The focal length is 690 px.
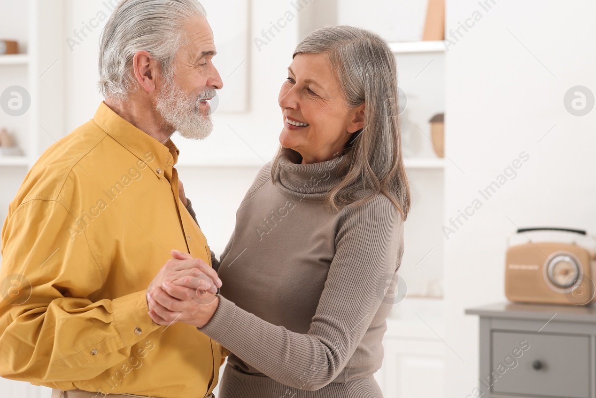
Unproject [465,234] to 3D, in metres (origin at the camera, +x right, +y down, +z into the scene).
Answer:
(0.70, 0.15, 2.89)

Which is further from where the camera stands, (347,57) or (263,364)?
(347,57)

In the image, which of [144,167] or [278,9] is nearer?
[144,167]

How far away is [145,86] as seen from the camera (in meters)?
1.50

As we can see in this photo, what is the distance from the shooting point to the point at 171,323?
1.21m

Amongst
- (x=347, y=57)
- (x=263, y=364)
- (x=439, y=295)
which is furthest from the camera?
(x=439, y=295)

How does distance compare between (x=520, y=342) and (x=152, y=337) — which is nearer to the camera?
(x=152, y=337)

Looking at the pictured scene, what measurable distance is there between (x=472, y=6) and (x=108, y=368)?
225 cm

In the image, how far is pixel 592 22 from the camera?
108 inches

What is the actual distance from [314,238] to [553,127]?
1663 millimetres

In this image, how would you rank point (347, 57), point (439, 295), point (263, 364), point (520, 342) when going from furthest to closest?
1. point (439, 295)
2. point (520, 342)
3. point (347, 57)
4. point (263, 364)

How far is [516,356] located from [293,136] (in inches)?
50.6

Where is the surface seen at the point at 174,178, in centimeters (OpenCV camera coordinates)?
(-28, -5, 155)

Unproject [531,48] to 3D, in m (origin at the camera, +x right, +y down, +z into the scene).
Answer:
(0.95, -0.61, 2.82)

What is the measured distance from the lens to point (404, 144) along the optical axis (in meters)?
3.23

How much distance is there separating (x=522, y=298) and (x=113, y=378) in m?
1.74

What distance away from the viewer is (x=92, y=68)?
3.62 meters

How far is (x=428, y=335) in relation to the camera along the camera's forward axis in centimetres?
304

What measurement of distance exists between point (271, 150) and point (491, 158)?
106 centimetres

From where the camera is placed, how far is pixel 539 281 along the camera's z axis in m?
2.55

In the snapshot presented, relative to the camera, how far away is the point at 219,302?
127 cm

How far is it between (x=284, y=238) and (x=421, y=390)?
1781 millimetres

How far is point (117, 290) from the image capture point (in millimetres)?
1342
